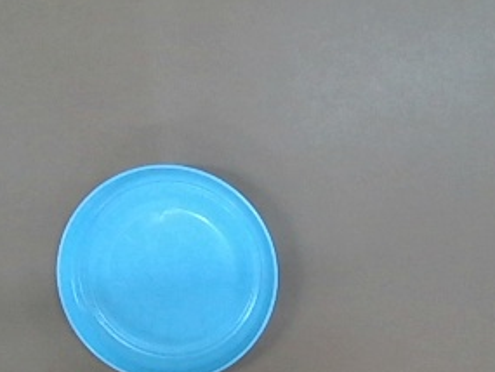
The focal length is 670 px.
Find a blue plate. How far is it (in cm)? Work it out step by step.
Pixel: (169, 265)
Edges: (89, 195), (245, 351)
Span in pixels = √((245 - 89)² + (351 - 195)²) = 221 px
True span ≈ 19.7 cm
Depth = focal length · true span / span in pixels = 670 · 19.7 / 221 = 59.7 cm
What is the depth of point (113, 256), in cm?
61.9
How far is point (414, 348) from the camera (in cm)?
63.2
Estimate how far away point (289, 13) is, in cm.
58.6
